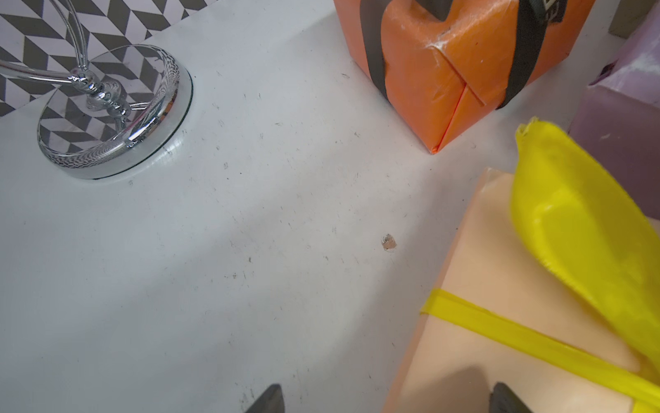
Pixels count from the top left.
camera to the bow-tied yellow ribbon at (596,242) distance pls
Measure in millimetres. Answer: Estimated at 86mm.
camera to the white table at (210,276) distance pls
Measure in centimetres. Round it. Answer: Maybe 22cm.
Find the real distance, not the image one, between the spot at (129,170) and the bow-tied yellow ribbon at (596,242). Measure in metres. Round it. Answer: Looks like 0.35m.
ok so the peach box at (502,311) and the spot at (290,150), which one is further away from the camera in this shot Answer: Looks like the spot at (290,150).
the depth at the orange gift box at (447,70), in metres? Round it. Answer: The depth is 0.15m.
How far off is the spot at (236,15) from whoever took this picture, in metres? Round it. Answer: About 0.36m from the camera.
